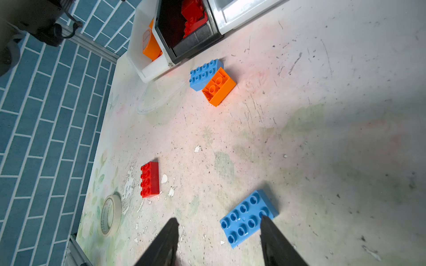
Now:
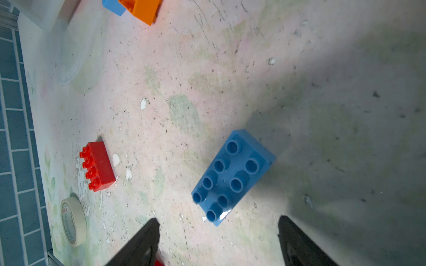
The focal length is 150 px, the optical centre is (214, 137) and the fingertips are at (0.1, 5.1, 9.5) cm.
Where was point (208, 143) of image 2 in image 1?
[236, 190]
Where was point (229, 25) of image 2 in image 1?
[264, 126]
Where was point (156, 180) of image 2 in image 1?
[192, 203]
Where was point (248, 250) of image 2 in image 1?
out of view
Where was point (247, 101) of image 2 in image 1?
[267, 173]
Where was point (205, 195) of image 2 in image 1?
[229, 224]
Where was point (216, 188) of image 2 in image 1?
[238, 222]
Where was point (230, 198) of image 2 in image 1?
[246, 231]
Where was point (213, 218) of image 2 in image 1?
[232, 241]
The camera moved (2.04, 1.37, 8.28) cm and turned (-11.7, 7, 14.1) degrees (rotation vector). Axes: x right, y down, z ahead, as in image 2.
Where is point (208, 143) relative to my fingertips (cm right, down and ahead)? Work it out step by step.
In image 1: (236, 190)
Lens distortion: small, but non-square pixels can throw off triangulation
Estimated depth ~ 13.3 cm
Right of the camera = (x - centre x) * depth / focal length = (208 - 214) * 13.3 / 150 = -0.5 cm
Down from the camera = (y - centre y) * depth / focal length = (143 - 137) * 13.3 / 150 = 0.5 cm
From the fingertips = (right, down, depth) - fingertips = (-0.5, 0.5, 13.3) - (0.1, 5.1, 9.5) = (-0.6, -4.6, 3.8) cm
Would closing now pinch that exact spot? no
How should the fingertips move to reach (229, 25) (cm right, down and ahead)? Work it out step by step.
In image 1: (264, 126)
Lens distortion: small, but non-square pixels can throw off triangulation
Estimated depth ~ 11.6 cm
Right of the camera ~ 1.1 cm
Down from the camera ~ -8.1 cm
From the fingertips = (right, down, depth) - fingertips = (1.1, -8.1, 11.6) - (0.1, 5.1, 9.5) = (1.0, -13.2, 2.1) cm
Would closing now pinch that exact spot? no
